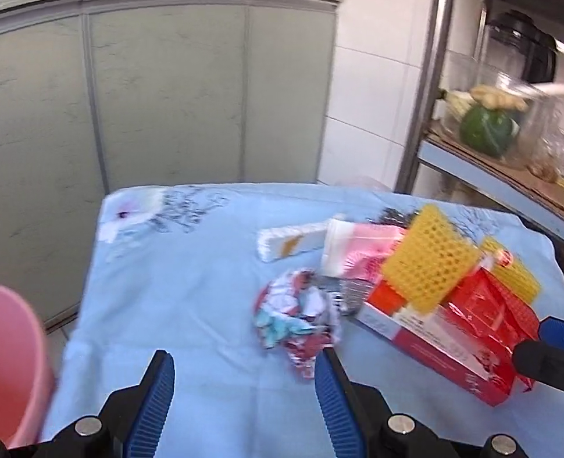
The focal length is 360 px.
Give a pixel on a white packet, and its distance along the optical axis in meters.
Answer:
(291, 243), 0.316 meters

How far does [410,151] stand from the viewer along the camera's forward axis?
24.33 inches

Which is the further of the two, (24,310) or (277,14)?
(277,14)

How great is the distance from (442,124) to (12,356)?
741 millimetres

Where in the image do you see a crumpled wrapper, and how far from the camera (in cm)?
(296, 318), 21.3 cm

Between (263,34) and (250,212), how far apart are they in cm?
66.1

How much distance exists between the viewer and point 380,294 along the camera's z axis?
25.9 centimetres

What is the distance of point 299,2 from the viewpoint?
856 mm

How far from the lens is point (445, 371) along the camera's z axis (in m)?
0.234

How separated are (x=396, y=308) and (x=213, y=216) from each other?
205mm

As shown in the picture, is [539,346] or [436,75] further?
[436,75]

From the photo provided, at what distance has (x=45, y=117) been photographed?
0.524 m

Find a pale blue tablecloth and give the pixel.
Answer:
[192,292]

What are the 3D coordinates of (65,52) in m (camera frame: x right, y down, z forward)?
(-0.369, -0.328, 0.495)

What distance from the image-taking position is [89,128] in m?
0.606

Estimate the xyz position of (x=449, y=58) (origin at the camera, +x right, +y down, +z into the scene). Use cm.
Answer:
(29.8, -30.4, 53.0)

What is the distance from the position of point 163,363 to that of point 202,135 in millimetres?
801

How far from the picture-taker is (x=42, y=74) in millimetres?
481

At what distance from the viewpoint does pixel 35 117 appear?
19.97 inches

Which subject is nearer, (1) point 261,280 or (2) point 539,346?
(2) point 539,346
